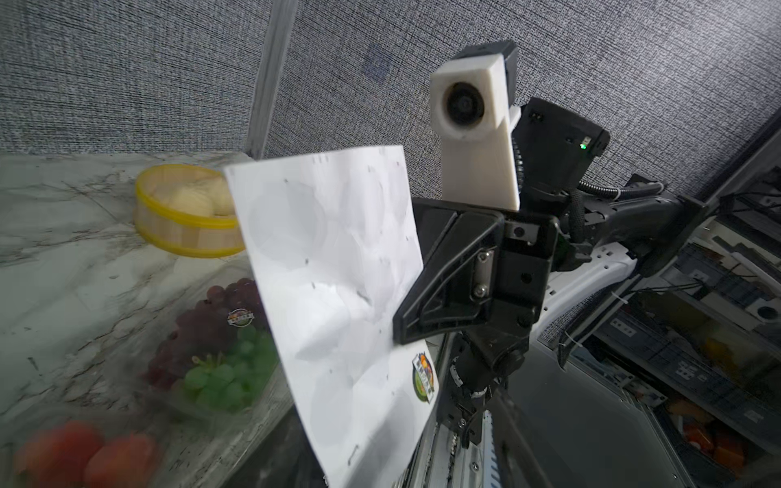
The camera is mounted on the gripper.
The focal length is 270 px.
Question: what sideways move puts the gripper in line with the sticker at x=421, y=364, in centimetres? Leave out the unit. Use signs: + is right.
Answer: +1.1

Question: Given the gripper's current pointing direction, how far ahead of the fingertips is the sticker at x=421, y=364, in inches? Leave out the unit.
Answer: 1.2

